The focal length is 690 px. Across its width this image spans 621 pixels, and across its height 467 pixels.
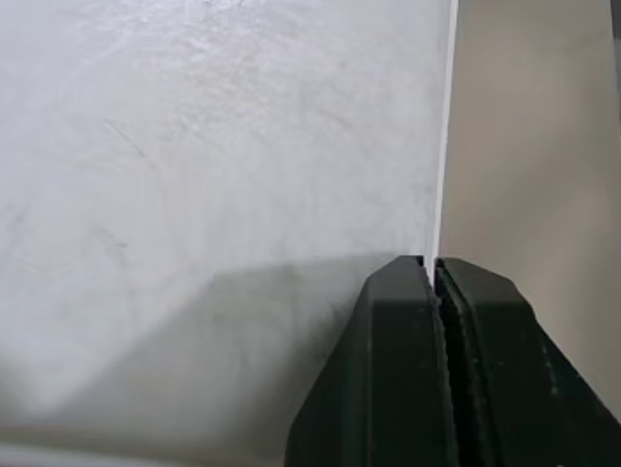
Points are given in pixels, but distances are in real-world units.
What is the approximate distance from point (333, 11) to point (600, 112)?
115 millimetres

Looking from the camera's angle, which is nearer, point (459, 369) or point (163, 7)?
point (459, 369)

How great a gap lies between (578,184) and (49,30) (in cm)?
14.0

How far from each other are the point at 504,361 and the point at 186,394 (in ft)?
0.132

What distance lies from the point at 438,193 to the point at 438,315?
4.4 cm

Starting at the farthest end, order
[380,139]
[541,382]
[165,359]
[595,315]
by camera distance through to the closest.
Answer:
1. [595,315]
2. [380,139]
3. [165,359]
4. [541,382]

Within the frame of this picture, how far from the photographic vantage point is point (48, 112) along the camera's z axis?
8.8 centimetres

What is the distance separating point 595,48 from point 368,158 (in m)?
0.128

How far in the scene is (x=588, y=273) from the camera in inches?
6.94

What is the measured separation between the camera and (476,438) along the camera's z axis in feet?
0.204

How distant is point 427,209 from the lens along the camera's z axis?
0.362 feet

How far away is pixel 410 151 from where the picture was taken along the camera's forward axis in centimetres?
11.2

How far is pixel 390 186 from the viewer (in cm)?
10.8

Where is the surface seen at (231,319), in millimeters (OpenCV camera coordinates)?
(-10, 11, 91)

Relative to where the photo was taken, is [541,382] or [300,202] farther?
[300,202]

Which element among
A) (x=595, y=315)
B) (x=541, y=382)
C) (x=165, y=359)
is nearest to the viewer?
(x=541, y=382)

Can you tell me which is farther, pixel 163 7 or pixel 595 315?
pixel 595 315

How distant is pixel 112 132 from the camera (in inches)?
3.56

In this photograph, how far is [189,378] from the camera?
87 millimetres

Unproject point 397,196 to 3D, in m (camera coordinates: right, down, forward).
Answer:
(0.014, -0.006, 0.108)

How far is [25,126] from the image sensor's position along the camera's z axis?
0.086 m

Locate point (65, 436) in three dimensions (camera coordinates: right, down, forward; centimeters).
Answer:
(-2.8, 2.3, 8.1)
